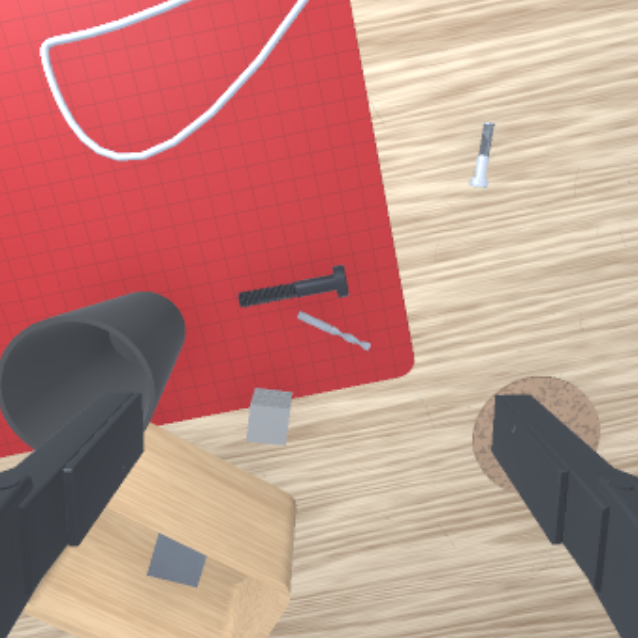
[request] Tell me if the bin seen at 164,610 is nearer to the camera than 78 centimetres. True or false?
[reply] true
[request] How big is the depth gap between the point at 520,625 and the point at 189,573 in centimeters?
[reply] 6.6
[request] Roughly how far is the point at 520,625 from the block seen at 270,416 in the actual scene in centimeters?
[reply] 29.7
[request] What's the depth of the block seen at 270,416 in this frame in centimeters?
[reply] 36.7
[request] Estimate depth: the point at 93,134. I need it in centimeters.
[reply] 33.9
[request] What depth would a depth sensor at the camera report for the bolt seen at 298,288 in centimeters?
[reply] 35.2
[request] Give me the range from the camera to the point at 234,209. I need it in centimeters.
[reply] 35.3
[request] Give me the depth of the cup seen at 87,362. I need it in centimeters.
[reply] 34.7
